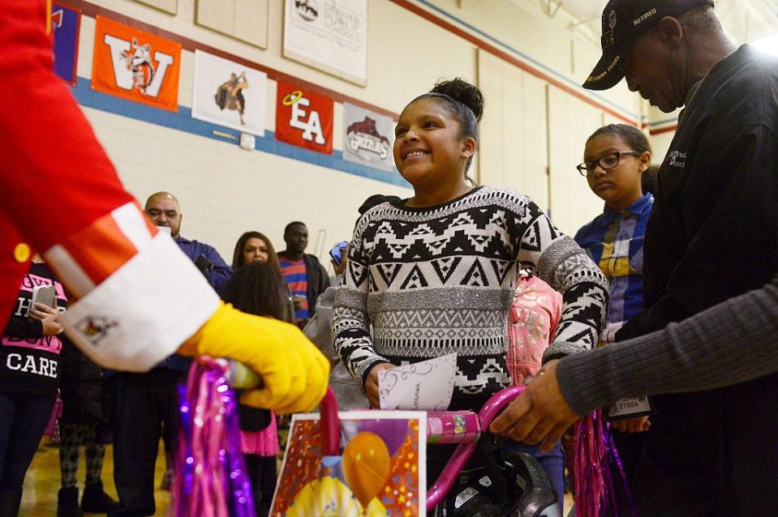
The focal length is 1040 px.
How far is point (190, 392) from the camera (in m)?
1.07
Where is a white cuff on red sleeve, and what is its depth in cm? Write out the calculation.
Pixel: (141, 309)
Endpoints: (81, 349), (199, 273)
Size in pixels = sqrt((199 - 81)^2 + (349 - 273)^2) = 140 px
True size: about 14.0 cm
Distance = focal length * true size / size in pixels = 1040 * 14.0 / 140 = 104.0 cm
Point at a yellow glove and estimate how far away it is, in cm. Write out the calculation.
Pixel: (266, 358)
Endpoints: (206, 322), (324, 392)
Size in pixels = sqrt((324 - 206)^2 + (392 - 322)^2) = 137 px
True size: about 14.1 cm
Distance = focal length * true size / size in pixels = 1040 * 14.1 / 137 = 107.0 cm
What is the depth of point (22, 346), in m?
2.58
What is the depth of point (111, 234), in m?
1.03
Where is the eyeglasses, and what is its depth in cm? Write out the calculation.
Pixel: (605, 162)
Endpoints: (578, 170), (642, 151)
Size in pixels = sqrt((642 - 578)^2 + (170 - 151)^2) = 67 px
True size: about 16.5 cm
Distance = focal length * true size / size in pixels = 1040 * 16.5 / 67 = 256.1 cm
